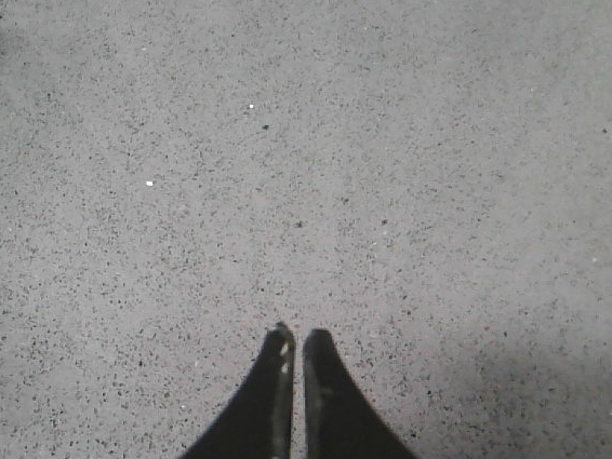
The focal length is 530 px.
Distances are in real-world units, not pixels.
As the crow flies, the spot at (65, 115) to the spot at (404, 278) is 12.1 in.
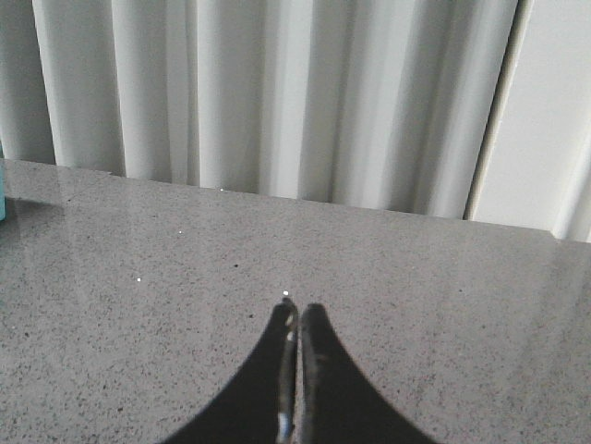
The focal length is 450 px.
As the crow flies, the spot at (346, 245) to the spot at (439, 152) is 8.6 in.
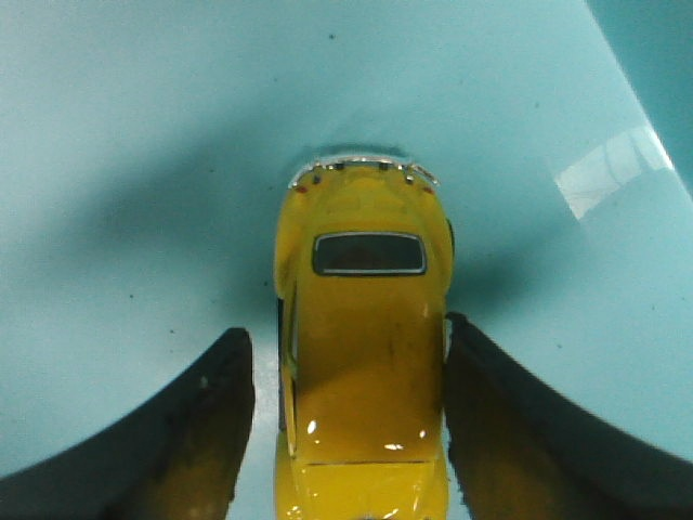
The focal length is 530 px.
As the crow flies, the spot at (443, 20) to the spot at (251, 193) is 2.7 in.
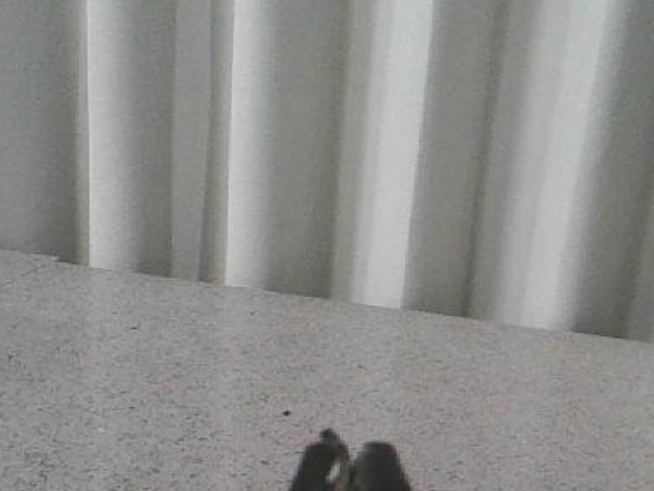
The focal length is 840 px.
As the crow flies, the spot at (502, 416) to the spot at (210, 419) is 7.0 in.
